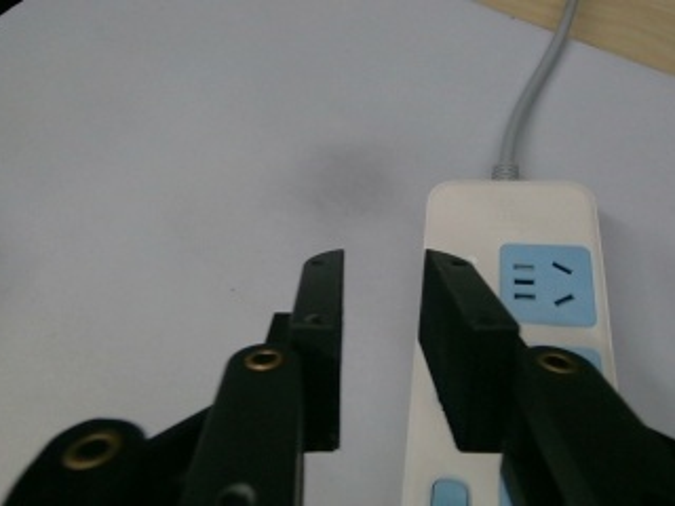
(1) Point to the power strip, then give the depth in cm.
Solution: column 547, row 218, 19.3 cm
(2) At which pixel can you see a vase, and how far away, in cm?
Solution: Vase not found.
